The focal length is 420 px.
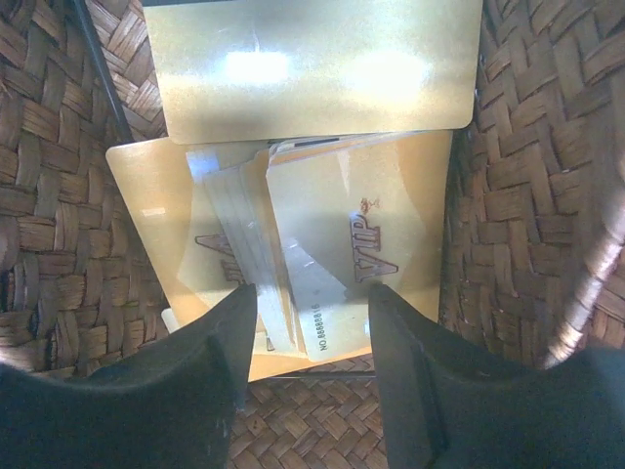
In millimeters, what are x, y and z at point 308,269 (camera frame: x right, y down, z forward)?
(-1, 11, 138)

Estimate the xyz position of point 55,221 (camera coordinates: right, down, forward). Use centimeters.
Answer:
(-6.1, -0.3, 10.0)

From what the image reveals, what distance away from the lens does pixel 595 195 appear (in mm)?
65

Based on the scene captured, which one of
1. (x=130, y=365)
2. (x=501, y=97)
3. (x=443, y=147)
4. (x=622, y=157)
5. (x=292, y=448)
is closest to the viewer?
(x=622, y=157)

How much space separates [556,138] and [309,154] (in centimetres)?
6.3

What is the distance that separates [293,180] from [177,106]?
0.039 m

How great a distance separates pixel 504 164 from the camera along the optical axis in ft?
0.329

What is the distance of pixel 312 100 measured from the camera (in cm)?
11.9

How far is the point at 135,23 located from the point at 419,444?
12.5cm

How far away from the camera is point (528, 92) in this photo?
8.8 centimetres

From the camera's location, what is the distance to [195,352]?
85 millimetres

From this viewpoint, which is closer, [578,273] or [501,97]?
[578,273]

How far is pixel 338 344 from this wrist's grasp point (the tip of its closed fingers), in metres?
0.028

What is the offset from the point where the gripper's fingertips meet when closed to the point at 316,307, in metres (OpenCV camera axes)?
(0.008, 0.006, -0.002)

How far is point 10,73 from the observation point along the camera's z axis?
0.283 ft

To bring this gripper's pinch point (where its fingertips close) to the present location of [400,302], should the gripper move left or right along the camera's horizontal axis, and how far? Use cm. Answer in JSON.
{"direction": "right", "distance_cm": 3.1}

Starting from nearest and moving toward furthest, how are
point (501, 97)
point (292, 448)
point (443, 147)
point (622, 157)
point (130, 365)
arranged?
point (622, 157) → point (130, 365) → point (501, 97) → point (443, 147) → point (292, 448)

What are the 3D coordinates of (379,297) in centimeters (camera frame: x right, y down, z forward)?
(2.0, 1.9, 12.6)

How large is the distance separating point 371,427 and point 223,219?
119mm

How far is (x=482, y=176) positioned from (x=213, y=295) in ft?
0.339

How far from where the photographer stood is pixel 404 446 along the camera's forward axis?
0.287ft

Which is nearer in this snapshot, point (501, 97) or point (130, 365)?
point (130, 365)

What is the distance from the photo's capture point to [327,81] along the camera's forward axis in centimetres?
11.6

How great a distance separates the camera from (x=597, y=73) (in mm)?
64

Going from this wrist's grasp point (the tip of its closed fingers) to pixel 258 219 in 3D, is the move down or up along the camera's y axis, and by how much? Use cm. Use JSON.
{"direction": "up", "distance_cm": 2.4}

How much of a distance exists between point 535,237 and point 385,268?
62 mm

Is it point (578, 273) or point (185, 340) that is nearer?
point (578, 273)
